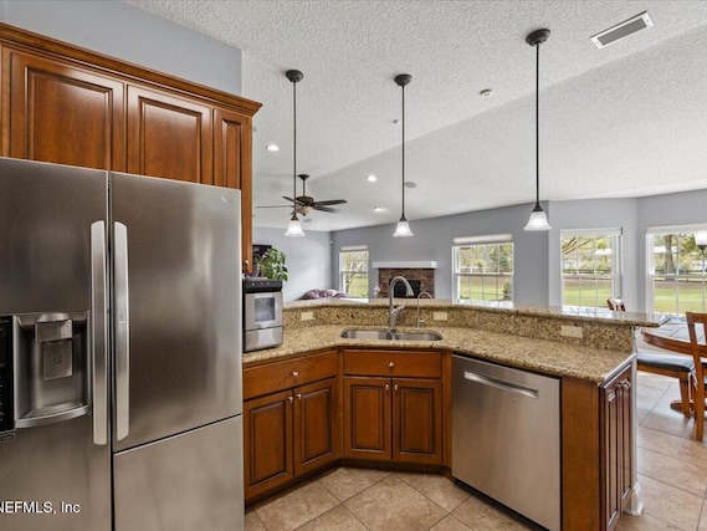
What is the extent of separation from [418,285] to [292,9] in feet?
21.0

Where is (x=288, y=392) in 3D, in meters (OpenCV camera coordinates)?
(-0.40, 0.78, 2.08)

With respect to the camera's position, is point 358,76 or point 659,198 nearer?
point 358,76

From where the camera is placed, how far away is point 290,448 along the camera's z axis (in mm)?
2083

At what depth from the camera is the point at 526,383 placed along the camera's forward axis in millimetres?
1857

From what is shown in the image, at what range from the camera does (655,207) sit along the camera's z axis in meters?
5.34

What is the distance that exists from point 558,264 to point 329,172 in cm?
397

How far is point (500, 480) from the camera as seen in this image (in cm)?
196

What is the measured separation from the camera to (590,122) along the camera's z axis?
3559mm

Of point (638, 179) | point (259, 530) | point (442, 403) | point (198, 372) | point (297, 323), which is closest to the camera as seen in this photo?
point (198, 372)

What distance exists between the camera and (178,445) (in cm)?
143

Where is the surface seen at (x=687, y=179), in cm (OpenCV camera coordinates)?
(422, -109, 449)

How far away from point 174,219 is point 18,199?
1.60 feet

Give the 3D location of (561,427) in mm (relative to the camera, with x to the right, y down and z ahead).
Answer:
(1036, 811, 1752)

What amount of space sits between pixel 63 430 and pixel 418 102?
3.09 m

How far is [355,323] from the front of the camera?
293cm

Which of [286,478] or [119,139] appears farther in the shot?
[286,478]

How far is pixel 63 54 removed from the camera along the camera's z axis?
152cm

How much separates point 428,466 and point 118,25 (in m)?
3.25

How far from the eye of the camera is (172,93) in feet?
6.03

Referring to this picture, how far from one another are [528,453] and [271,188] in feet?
17.6

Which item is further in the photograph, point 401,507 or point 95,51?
point 401,507

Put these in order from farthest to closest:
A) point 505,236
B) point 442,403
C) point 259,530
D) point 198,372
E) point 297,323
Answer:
1. point 505,236
2. point 297,323
3. point 442,403
4. point 259,530
5. point 198,372
